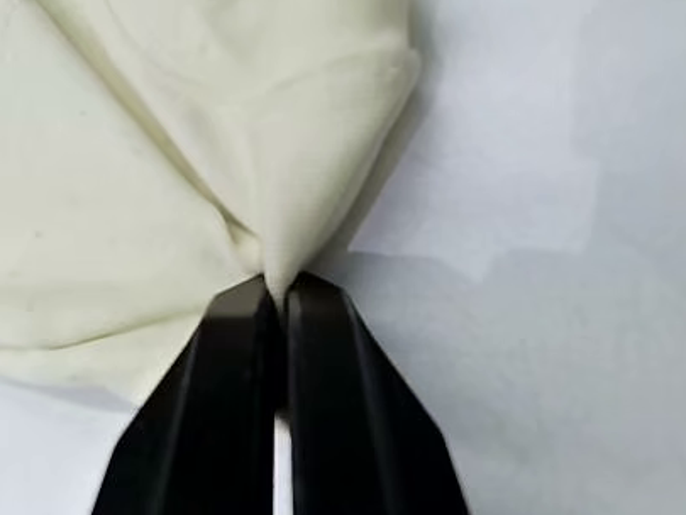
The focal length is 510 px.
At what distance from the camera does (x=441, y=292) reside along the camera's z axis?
3.76 inches

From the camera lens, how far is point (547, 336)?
0.09 m

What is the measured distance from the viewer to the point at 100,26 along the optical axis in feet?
0.41

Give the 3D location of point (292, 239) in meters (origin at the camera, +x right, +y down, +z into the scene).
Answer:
(-0.009, -0.003, 0.086)

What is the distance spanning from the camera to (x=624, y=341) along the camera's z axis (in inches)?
3.35

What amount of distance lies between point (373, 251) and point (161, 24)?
0.229 ft

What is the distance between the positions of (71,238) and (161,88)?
0.135 ft

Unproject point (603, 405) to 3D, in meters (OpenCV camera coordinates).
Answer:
(0.042, 0.024, 0.084)

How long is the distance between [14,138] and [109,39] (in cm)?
3.6

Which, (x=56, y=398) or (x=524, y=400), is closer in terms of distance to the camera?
(x=524, y=400)

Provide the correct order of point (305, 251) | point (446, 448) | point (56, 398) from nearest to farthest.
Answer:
point (446, 448), point (305, 251), point (56, 398)

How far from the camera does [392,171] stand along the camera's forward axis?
4.14 inches

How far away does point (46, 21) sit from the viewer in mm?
133

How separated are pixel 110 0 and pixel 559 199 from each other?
0.11 m

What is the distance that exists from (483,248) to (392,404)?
0.04 meters

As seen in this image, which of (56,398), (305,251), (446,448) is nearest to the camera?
(446,448)

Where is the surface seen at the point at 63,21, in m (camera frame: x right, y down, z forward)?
(-0.074, -0.063, 0.135)

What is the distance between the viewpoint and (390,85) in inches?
3.44

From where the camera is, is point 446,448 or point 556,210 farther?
point 556,210

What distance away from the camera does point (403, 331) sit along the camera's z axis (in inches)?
3.79

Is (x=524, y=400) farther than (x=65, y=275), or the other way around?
(x=65, y=275)

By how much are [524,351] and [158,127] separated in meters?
0.09

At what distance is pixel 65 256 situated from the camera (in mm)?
119
